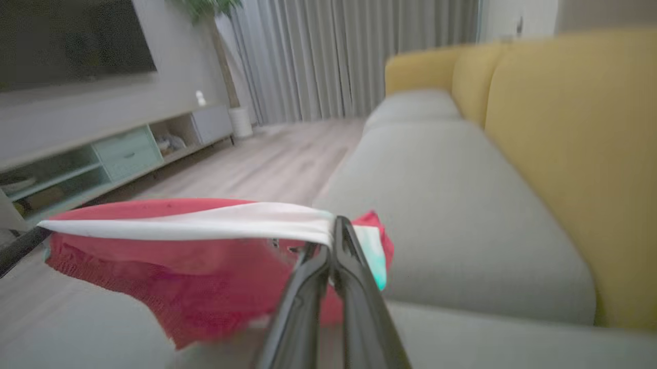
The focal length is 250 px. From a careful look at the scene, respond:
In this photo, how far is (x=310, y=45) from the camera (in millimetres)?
3230

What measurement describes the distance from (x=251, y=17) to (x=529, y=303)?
4.069 metres

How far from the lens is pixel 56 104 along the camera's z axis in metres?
1.674

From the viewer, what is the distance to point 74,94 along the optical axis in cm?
177.5

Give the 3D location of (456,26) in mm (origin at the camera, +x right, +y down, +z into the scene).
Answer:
(1413, -1989, 2742)

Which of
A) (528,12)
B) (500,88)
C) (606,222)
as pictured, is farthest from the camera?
(528,12)

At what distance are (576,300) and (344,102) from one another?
3.454 m

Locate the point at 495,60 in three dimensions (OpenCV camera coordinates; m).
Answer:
(0.771, -0.675, 1.146)

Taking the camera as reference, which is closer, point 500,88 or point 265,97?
point 500,88

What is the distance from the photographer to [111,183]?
177.5cm

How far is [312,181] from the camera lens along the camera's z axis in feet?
5.696

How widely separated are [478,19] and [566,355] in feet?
11.334

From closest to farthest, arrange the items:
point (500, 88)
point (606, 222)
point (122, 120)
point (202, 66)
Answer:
point (606, 222)
point (500, 88)
point (122, 120)
point (202, 66)

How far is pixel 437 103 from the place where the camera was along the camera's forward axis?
5.675ft

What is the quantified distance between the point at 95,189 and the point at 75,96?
0.747 metres

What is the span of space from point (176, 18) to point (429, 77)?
8.615ft

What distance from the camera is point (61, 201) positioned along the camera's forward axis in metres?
1.603

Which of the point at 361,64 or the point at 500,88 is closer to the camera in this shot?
the point at 500,88

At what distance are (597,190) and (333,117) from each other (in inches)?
134.51

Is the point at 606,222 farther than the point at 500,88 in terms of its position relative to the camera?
No

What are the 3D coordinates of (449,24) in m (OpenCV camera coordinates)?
(1.336, -2.016, 2.750)

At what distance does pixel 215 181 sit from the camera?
2013 millimetres

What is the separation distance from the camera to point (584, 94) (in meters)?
0.492
